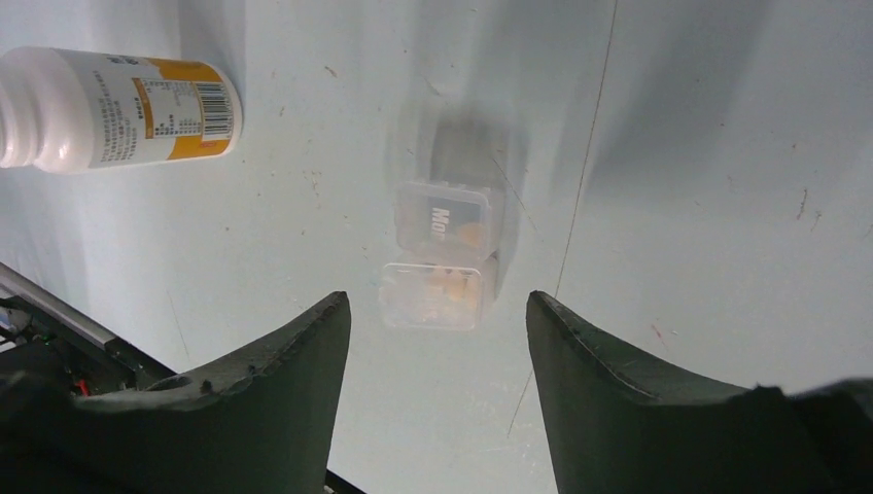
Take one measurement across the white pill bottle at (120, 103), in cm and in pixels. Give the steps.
True size ≈ 4.6 cm
Edges: (120, 56), (120, 165)
Apparent size = 165 - 56 = 109 px
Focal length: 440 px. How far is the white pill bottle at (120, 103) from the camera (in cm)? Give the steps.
Distance = focal length × true size / apparent size = 440 × 4.6 / 109 = 18.6 cm
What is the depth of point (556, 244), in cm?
17.5
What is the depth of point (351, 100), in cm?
20.1
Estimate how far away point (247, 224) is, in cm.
25.7
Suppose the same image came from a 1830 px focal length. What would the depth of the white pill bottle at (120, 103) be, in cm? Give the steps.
Distance = focal length × true size / apparent size = 1830 × 4.6 / 109 = 77.2 cm
